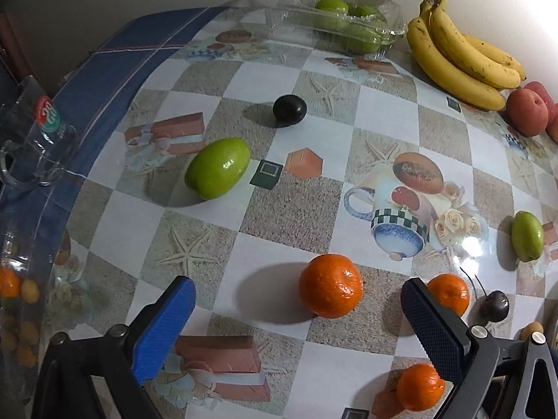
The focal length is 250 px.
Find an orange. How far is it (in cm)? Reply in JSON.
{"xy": [330, 285], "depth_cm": 13.4}
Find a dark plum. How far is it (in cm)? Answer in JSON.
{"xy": [289, 110], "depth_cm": 20.1}
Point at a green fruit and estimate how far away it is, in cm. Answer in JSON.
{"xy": [218, 174], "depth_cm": 16.4}
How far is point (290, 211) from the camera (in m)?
0.186
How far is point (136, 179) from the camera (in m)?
0.192
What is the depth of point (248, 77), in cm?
24.0
